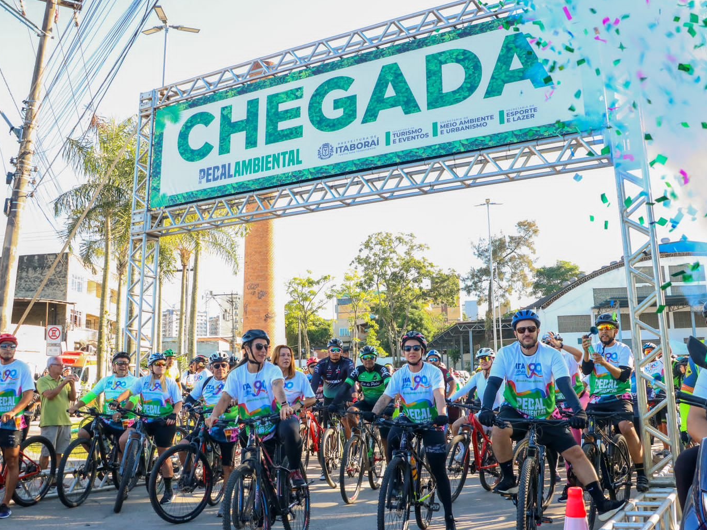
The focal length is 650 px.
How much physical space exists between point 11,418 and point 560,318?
43.4 metres

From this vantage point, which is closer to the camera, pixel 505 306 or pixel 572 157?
pixel 572 157

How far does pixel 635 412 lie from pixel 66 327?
125ft

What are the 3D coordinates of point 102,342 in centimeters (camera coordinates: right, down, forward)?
(-911, 281, 2368)

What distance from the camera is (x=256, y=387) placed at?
645 cm

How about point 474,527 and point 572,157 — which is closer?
point 474,527

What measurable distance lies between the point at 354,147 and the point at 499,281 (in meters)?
41.8

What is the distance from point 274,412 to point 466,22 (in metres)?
7.59

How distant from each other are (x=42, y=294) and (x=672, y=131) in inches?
1731

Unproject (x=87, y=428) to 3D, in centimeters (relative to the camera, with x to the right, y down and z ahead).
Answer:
(-335, 206, 819)

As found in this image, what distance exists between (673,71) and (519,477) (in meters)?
3.16

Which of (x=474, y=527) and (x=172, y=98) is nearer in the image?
(x=474, y=527)

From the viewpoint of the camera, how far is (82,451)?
802cm

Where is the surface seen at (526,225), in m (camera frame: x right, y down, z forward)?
(13.66, -3.12, 51.57)

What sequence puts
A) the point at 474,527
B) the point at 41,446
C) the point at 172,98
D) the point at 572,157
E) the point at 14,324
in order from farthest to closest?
the point at 14,324 > the point at 172,98 > the point at 572,157 > the point at 41,446 > the point at 474,527

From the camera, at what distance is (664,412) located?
1246 cm

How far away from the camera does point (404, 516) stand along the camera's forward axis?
5.94 meters

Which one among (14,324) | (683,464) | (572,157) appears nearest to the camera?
(683,464)

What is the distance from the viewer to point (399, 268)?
41.6 meters

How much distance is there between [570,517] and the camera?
3.98m

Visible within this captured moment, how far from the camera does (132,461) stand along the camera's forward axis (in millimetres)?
7560

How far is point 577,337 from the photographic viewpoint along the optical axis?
4570 cm

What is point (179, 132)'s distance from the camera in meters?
13.7
